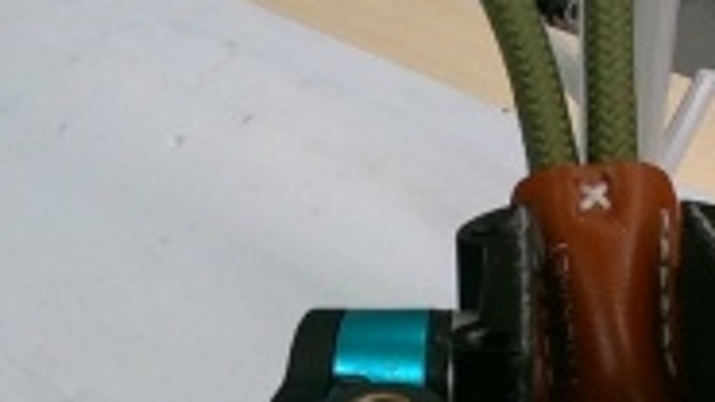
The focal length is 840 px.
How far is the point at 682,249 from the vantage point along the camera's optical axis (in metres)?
0.093

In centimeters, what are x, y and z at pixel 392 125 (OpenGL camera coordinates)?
(1.7, 3.4, -38.7)

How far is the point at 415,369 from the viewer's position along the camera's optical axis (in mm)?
81

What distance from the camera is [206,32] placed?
45.7 centimetres

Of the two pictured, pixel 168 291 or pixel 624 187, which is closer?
pixel 624 187

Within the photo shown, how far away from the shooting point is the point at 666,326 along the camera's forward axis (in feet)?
0.295

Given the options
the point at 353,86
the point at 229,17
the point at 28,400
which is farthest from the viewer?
the point at 229,17

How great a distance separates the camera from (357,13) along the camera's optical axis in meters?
0.475

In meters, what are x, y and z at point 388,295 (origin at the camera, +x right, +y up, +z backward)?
(0.013, -0.037, -0.326)

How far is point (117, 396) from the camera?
12.60 inches

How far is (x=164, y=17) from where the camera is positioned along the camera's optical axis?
0.473 metres

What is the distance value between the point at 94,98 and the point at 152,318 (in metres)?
0.142

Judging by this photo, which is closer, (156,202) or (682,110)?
(682,110)

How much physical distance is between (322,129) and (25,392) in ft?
0.523

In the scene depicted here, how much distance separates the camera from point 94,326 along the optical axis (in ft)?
1.127

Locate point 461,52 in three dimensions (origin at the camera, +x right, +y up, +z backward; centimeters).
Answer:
(5.5, 7.7, -43.8)

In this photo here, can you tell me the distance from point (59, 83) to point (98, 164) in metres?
0.067

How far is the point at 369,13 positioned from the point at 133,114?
13.6 centimetres

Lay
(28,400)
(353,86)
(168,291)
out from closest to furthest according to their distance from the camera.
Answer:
(28,400) → (168,291) → (353,86)

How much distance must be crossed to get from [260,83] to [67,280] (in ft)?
0.419

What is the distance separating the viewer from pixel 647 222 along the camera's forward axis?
94mm

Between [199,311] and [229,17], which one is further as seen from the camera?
[229,17]

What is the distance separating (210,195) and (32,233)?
7.4 centimetres
